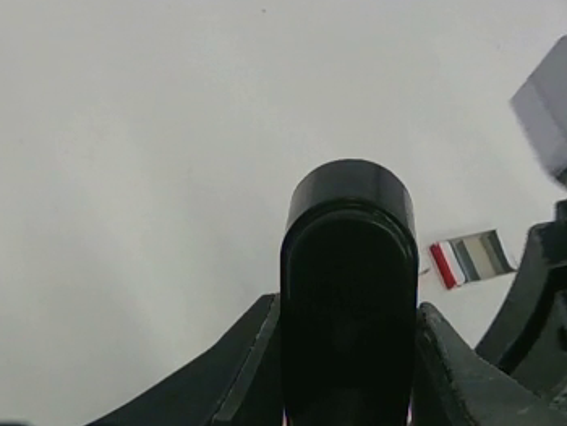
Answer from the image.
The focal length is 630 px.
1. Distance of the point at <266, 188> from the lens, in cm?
Approx. 46.8 centimetres
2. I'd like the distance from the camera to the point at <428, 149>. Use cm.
Approx. 54.1 centimetres
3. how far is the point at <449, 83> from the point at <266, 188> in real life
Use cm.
Approx. 23.4 centimetres
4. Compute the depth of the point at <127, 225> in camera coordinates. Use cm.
Approx. 42.1 centimetres
